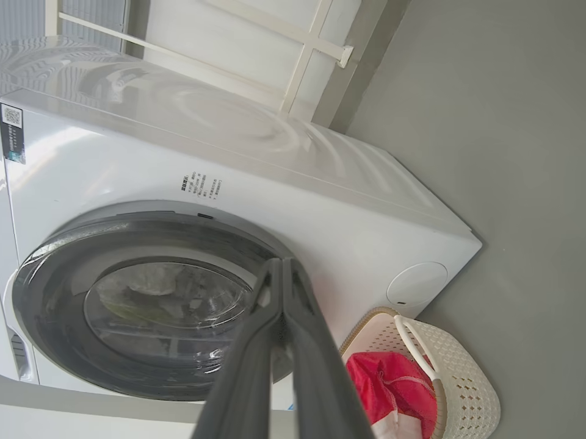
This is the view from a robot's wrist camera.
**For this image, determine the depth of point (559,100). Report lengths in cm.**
It's roughly 41.7 cm from the lens.

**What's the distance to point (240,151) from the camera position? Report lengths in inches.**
It's about 15.6 in away.

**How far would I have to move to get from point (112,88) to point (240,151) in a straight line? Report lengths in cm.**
Straight line: 21.5 cm.

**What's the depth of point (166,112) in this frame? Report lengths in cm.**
I'd estimate 41.2 cm.

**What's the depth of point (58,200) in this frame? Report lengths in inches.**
I'd say 13.3 in.

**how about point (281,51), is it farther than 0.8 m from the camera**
yes

